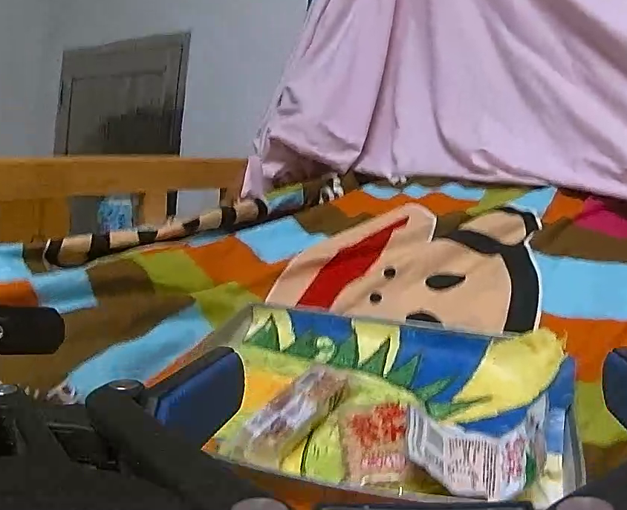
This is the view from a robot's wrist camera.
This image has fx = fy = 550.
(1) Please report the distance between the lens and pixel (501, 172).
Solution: 76.9cm
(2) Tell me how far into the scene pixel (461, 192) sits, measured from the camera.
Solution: 76.2cm
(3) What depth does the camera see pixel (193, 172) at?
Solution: 93.3cm
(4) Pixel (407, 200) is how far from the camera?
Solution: 78.4cm
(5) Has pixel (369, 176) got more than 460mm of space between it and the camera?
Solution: yep
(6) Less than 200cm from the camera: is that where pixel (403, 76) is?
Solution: yep
